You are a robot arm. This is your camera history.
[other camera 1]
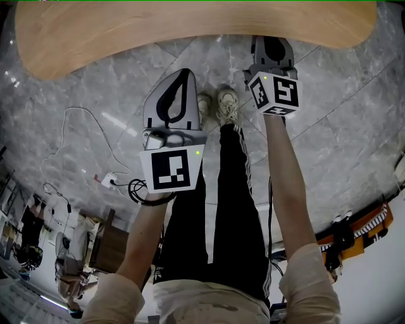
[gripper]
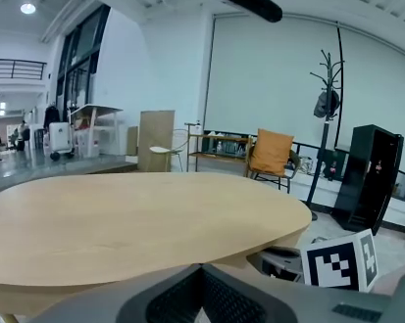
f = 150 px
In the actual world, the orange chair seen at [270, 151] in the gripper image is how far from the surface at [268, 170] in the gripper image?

about 0.21 m

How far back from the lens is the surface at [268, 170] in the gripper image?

about 1.43 m

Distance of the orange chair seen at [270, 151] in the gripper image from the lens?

about 1.50 m

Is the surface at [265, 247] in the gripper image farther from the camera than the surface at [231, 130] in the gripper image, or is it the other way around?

the surface at [231, 130] in the gripper image

